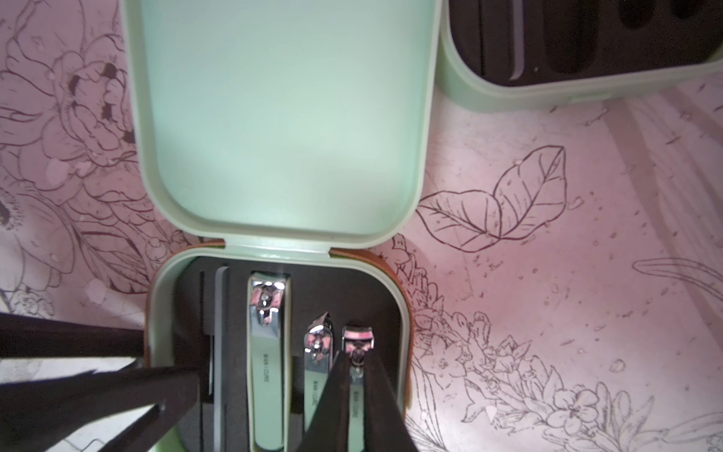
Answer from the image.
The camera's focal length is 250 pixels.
<question>how far the small clipper @ column 356, row 341 from gripper fingers</question>
<answer>1.0 centimeters</answer>
<question>how far the open case @ column 285, row 117 from gripper fingers</question>
<answer>9.0 centimeters</answer>
